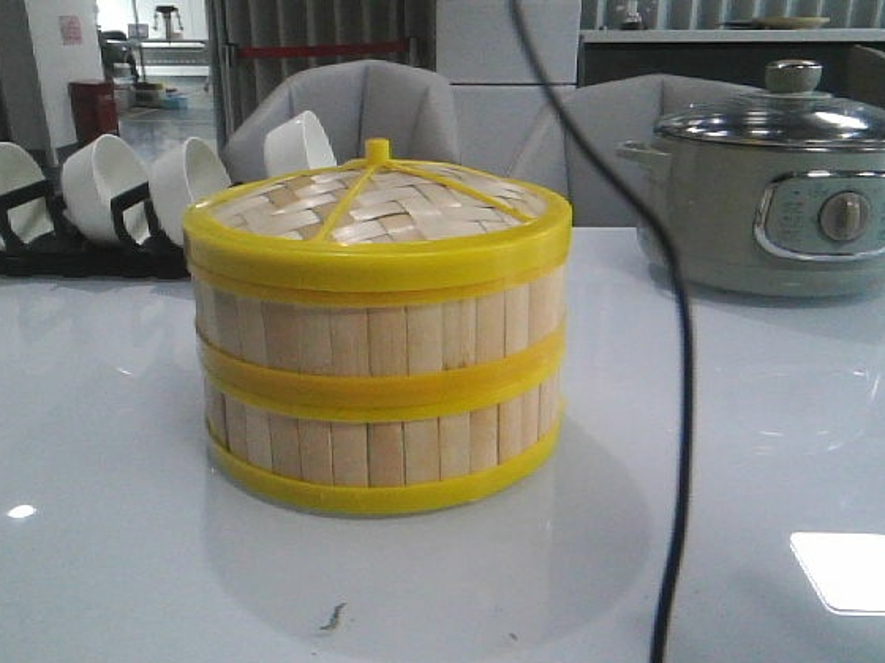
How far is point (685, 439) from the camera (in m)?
0.477
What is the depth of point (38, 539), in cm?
38.9
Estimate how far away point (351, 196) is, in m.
0.403
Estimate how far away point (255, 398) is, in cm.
39.5
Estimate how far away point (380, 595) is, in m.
0.351
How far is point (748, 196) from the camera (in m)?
0.649
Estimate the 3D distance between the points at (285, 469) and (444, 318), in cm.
11.6
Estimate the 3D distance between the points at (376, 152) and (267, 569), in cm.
23.0
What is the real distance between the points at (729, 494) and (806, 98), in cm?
45.2
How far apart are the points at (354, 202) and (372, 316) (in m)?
0.072
